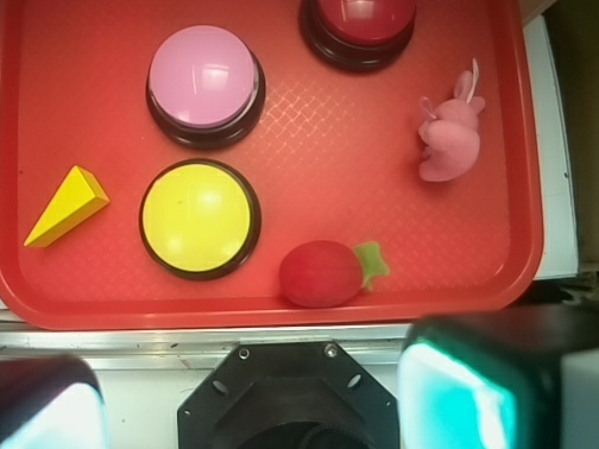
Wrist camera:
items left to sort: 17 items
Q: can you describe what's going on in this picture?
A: a red tray holds pink, yellow and red round buttons with dark bases, along with a yellow wedge-shaped block, a pink plush toy and a red toy with a green leafy top. below the tray there's a black gripper part, with dark blurry shapes and glowing white and teal areas at the bottom corners.
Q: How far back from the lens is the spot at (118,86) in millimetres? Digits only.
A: 289
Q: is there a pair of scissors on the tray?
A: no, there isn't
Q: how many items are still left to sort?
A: 17 items
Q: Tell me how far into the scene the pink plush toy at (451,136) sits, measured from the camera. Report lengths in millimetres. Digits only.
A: 260
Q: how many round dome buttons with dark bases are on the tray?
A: three
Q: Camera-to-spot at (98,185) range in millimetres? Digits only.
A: 276
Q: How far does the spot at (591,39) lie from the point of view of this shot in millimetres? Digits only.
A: 312
